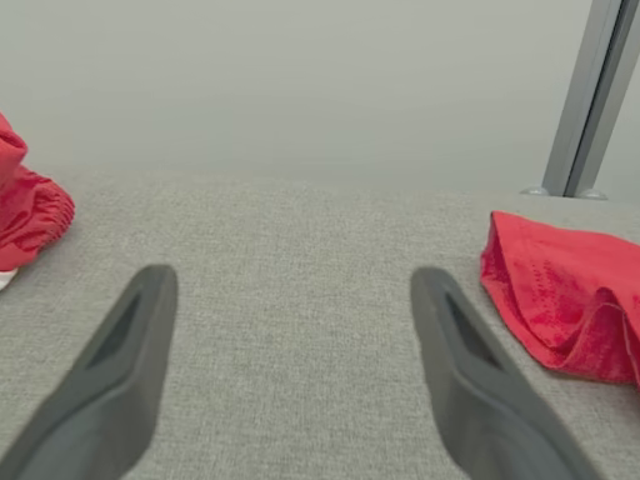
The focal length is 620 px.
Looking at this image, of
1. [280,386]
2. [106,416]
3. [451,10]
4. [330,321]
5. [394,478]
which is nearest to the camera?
[106,416]

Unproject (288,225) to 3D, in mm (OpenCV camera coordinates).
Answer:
(-20, -8, 367)

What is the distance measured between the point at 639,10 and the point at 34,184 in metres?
0.62

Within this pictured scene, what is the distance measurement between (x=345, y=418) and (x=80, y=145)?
0.63 meters

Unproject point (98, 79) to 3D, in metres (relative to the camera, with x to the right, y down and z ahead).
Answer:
(-0.259, -0.186, 0.705)

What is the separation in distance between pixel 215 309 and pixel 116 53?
50.3 cm

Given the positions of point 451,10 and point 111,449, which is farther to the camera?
point 451,10

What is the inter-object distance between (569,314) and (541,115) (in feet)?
1.56

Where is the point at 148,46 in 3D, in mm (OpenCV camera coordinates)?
(-194, -216, 683)

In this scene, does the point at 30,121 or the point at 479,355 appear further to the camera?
the point at 30,121

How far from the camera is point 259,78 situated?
69.2 cm

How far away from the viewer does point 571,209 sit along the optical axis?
41.3cm

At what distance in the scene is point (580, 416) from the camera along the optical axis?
239mm

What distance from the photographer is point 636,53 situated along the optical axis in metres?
0.66

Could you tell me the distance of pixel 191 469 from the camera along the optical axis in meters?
0.21

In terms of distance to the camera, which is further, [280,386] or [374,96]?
[374,96]

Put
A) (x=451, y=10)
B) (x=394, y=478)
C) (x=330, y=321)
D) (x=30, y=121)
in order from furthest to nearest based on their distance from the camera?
1. (x=30, y=121)
2. (x=451, y=10)
3. (x=330, y=321)
4. (x=394, y=478)

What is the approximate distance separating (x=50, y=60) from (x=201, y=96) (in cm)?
17.8

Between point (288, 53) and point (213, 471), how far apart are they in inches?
21.59

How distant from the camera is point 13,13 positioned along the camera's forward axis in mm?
673

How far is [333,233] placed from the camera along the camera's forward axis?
359 millimetres

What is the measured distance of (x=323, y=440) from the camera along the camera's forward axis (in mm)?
223

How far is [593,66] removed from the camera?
667mm
